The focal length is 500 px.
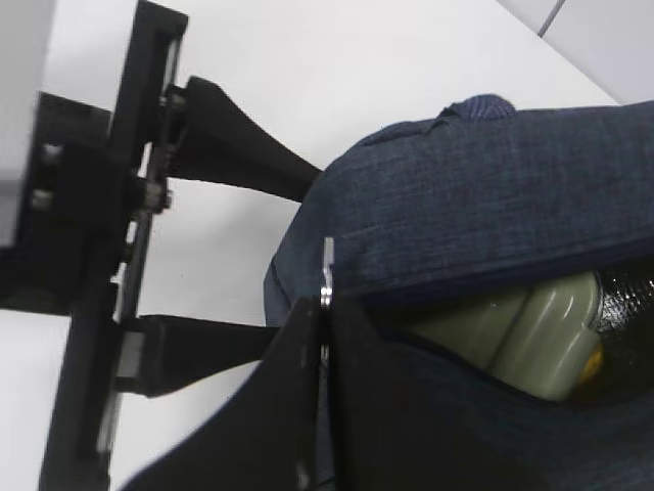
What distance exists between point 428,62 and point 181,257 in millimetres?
306

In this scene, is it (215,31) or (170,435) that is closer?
(170,435)

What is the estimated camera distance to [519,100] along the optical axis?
0.48 meters

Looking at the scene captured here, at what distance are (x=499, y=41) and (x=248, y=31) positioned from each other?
25.8cm

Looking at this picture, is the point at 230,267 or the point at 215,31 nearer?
the point at 230,267

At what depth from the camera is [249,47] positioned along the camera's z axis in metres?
0.48

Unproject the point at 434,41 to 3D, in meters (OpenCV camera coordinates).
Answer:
(0.107, -0.189, 0.513)

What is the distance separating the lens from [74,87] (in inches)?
16.97

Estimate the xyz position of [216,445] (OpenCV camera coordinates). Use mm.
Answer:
(-14, 28, 64)

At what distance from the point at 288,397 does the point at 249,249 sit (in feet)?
0.96

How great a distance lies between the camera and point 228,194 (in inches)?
15.31

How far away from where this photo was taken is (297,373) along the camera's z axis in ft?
0.28

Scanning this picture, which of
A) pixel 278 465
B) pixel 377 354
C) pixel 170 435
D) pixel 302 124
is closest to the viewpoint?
pixel 278 465

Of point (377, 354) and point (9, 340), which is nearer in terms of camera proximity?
point (377, 354)

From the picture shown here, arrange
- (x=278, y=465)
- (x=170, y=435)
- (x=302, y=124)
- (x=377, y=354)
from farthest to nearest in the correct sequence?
1. (x=302, y=124)
2. (x=170, y=435)
3. (x=377, y=354)
4. (x=278, y=465)

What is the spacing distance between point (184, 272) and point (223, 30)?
0.26 metres

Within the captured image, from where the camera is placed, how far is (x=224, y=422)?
0.230ft

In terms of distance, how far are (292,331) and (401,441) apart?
1.45 inches

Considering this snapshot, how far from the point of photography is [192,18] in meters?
0.49

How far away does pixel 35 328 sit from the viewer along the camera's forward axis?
1.056 feet

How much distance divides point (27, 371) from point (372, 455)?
0.32m

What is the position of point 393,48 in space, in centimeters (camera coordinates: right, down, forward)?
(6.4, -17.7, 50.1)

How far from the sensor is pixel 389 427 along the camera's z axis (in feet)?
0.23
